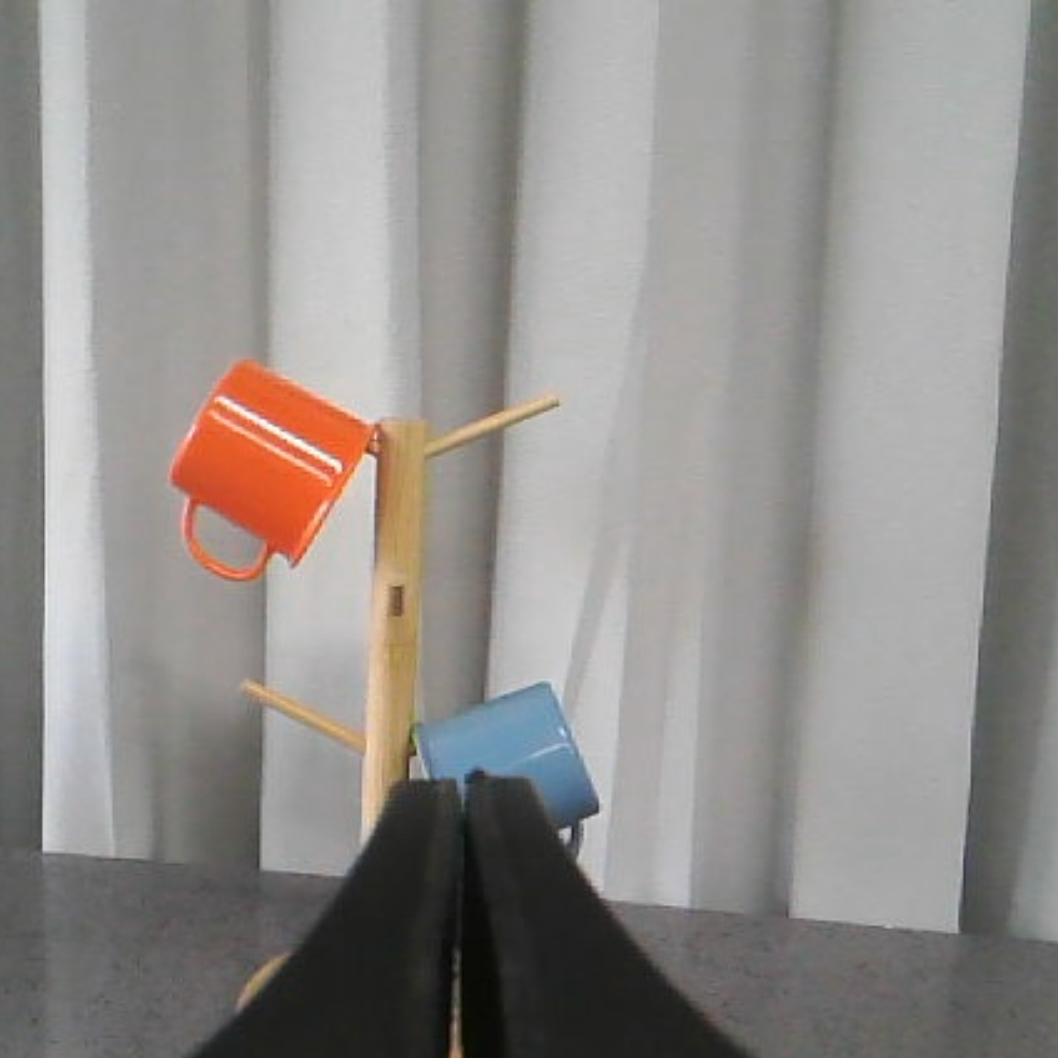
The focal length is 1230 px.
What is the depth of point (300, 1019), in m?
0.074
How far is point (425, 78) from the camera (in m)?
0.638
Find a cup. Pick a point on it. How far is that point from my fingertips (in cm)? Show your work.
Where the fingertips would meet: at (487, 907), depth ≈ 11.7 cm
Cup: at (268, 460), depth ≈ 49.7 cm
Forward = object depth - fingertip depth = 49.7 - 11.7 = 38.0 cm
Right of the fingertips ≈ -7.9 cm
Down from the fingertips ≈ -7.6 cm
Straight-line distance = √(forward² + right² + down²) = √(38.0² + (-7.9)² + (-7.6)²) = 39.5 cm
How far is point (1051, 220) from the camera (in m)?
0.646
